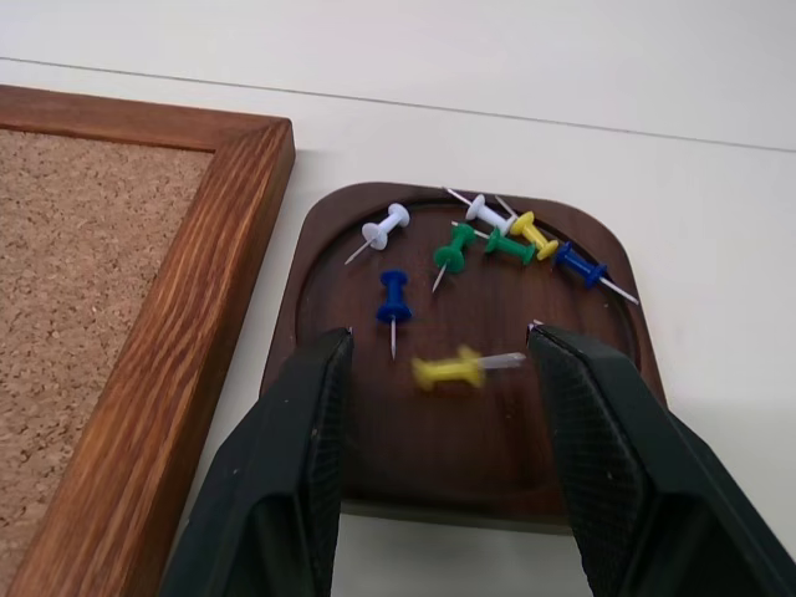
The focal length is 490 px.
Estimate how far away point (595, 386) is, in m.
0.07
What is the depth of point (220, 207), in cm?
13.5
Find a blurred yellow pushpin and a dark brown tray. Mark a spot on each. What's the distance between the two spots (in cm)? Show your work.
Blurred yellow pushpin: at (449, 370), depth ≈ 11.6 cm
Dark brown tray: at (463, 479), depth ≈ 10.1 cm
Offset in the image plane ≈ 2.1 cm
Depth offset = 11.6 − 10.1 = 1.5 cm
Straight-line distance = √(offset in the image plane² + depth offset²) = √(2.1² + 1.5²) = 2.6 cm
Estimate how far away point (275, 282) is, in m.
0.14
